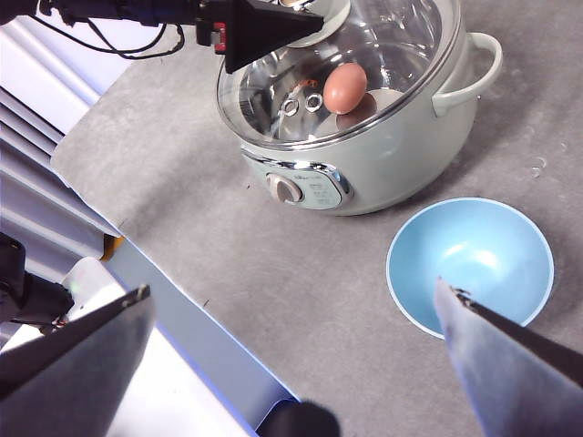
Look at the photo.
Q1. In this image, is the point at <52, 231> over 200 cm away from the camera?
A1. no

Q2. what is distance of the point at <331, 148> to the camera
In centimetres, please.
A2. Depth: 33.8 cm.

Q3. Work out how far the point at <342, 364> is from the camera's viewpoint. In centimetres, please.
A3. 37.5 cm, roughly.

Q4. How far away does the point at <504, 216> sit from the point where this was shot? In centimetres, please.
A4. It's 33.3 cm away.

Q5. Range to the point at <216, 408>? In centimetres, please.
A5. About 40.9 cm.

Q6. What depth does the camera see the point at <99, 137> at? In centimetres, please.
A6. The point at <99, 137> sits about 75.1 cm away.

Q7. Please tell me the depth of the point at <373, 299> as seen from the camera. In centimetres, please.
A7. Roughly 39.4 cm from the viewpoint.

